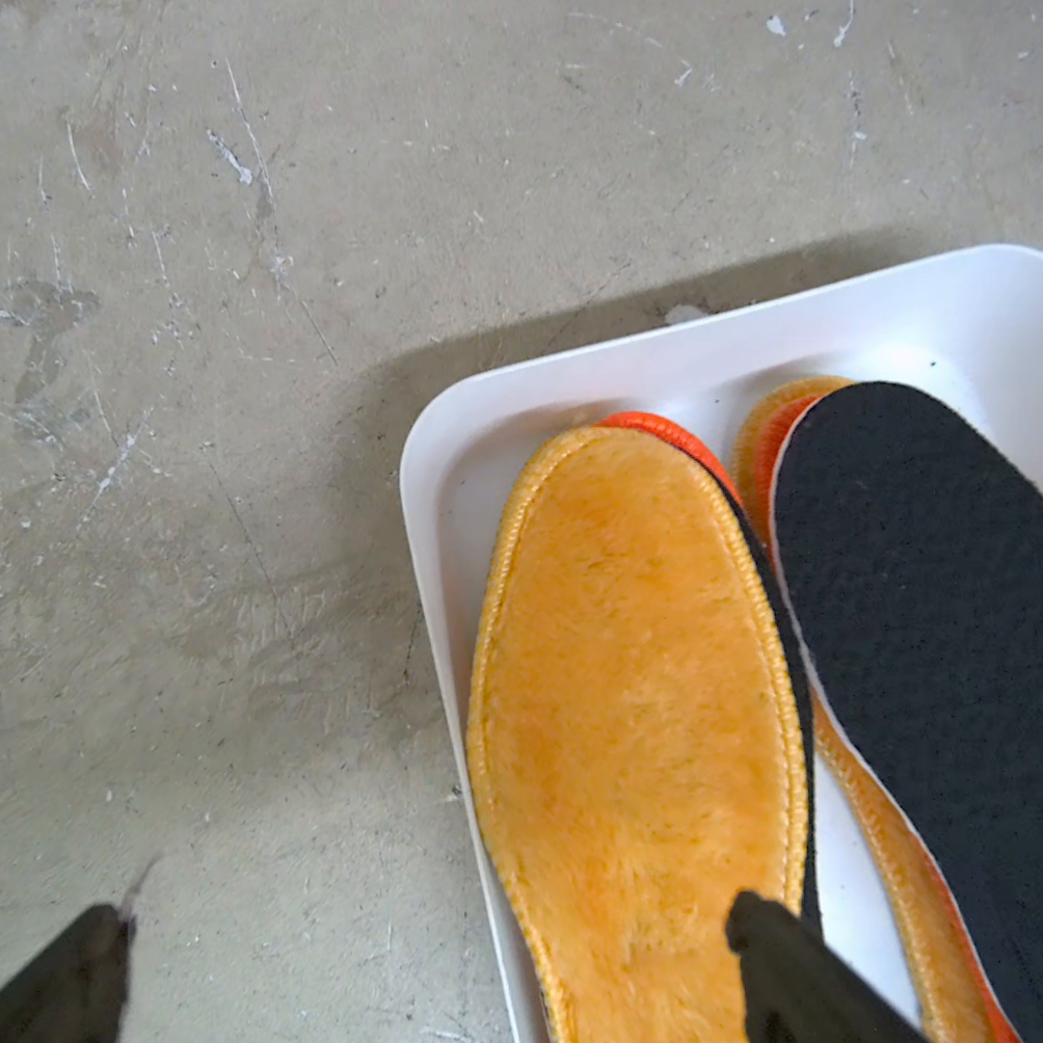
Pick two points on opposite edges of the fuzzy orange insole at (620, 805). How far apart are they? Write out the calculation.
True size ~ 8.0 cm
Opposite edges: (476, 809), (807, 802)
Size in the image = sqrt((807 - 476)**2 + (809 - 802)**2) = 331 px
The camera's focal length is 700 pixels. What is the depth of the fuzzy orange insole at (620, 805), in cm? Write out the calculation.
Depth = focal length * true size / size in the image = 700 * 8.0 / 331 = 16.9 cm
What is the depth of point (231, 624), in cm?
22.1
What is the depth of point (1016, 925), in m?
0.169
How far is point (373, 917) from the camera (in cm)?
20.5
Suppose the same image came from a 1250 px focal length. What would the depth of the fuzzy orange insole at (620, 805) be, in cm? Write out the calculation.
Depth = focal length * true size / size in the image = 1250 * 8.0 / 331 = 30.2 cm
